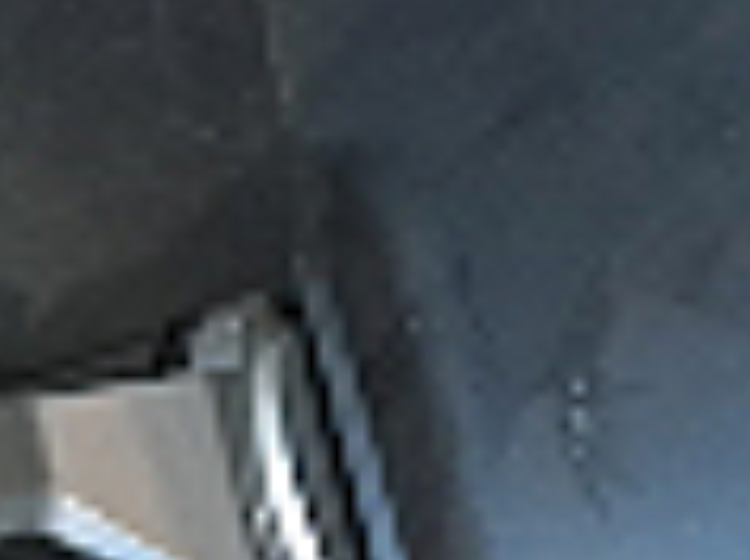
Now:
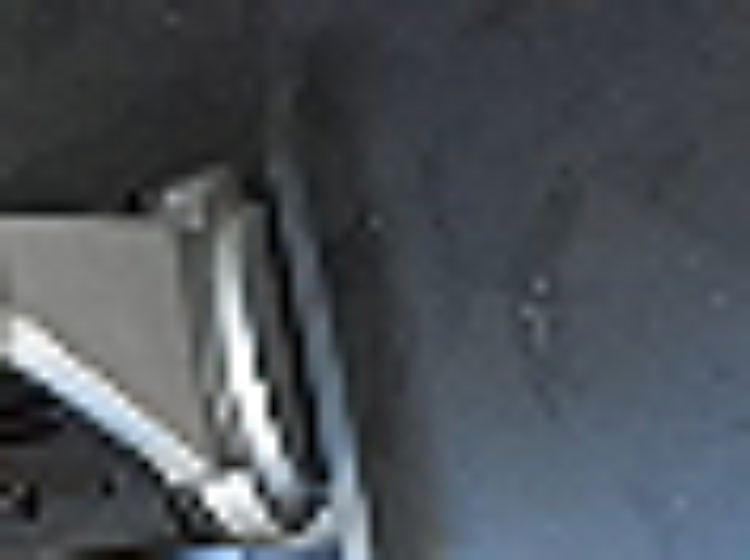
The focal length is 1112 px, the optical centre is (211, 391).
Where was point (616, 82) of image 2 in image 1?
[642, 179]
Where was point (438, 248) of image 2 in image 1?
[476, 353]
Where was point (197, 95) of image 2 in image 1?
[227, 208]
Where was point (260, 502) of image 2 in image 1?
out of view
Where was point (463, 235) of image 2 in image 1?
[500, 339]
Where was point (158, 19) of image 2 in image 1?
[184, 134]
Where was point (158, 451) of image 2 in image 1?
out of view
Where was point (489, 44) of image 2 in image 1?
[511, 147]
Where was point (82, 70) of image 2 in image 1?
[114, 188]
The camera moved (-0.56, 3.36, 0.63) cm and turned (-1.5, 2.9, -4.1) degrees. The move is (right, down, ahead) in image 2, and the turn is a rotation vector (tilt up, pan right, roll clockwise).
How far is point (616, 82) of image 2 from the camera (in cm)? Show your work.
Same point in image 1: (642, 179)
Lens distortion: small
Without the rotation = (642, 179) rotated by (1.5, -2.9, 4.1) degrees = (595, 182)
Parallax in y = 182 - 82 = 100 px
Pixels from centre = 182 - 391 = -209 px
Depth = (focal length · move down - pixels from centre · move ahead) / parallax = (1112 · 3.36 - (-209) · 0.63) / 100 = (3736.32 - (-131.67)) / 100 = 3867.99 / 100 = 38.7 cm
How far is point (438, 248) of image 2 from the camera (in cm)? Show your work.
Same point in image 1: (476, 353)
Lens distortion: small
Without the rotation = (476, 353) rotated by (1.5, -2.9, 4.1) degrees = (421, 341)
Parallax in y = 341 - 248 = 93 px
Pixels from centre = 341 - 391 = -50 px
Depth = (focal length · move down - pixels from centre · move ahead) / parallax = (1112 · 3.36 - (-50) · 0.63) / 93 = (3736.32 - (-31.5)) / 93 = 3767.82 / 93 = 40.5 cm
